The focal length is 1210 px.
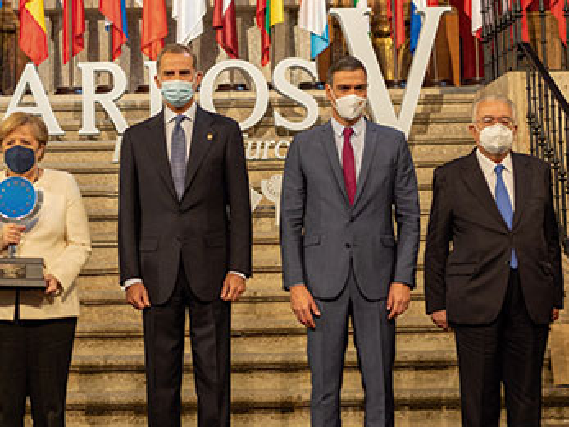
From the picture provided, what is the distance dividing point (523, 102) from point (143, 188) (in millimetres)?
3687

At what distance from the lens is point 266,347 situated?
5930 millimetres

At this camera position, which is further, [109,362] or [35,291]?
[109,362]

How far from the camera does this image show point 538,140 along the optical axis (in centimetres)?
712

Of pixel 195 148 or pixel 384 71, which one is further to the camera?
pixel 384 71

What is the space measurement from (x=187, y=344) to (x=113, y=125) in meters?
2.46

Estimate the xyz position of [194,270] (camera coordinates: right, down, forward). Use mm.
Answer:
(-320, 201, 4312)

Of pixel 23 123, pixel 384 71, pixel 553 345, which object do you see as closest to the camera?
pixel 23 123

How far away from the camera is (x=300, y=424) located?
5.45 metres

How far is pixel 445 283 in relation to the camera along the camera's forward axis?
14.4ft

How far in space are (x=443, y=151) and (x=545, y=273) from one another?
337 cm

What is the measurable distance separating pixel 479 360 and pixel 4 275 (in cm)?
166

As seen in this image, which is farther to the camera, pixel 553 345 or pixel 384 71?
pixel 384 71

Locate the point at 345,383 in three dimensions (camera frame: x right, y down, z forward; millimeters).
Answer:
(275, 782, 5715)

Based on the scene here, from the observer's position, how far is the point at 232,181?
14.4 ft

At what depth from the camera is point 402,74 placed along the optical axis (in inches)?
459

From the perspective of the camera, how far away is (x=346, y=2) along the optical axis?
1141cm

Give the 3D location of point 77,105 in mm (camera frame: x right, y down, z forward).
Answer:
(-1417, -737, 8247)

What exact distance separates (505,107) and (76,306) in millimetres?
1671

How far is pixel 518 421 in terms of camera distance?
14.2 ft

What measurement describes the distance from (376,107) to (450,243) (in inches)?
130

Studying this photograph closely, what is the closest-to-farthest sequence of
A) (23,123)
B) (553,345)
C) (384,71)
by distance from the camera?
(23,123), (553,345), (384,71)

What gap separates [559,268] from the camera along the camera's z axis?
442cm
